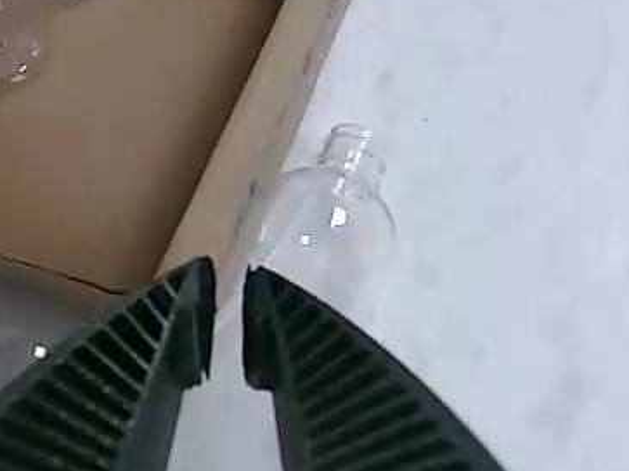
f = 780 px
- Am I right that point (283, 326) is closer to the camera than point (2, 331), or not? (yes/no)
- Yes.
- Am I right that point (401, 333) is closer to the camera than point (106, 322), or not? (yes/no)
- No.
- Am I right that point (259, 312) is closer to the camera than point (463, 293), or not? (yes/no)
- Yes.
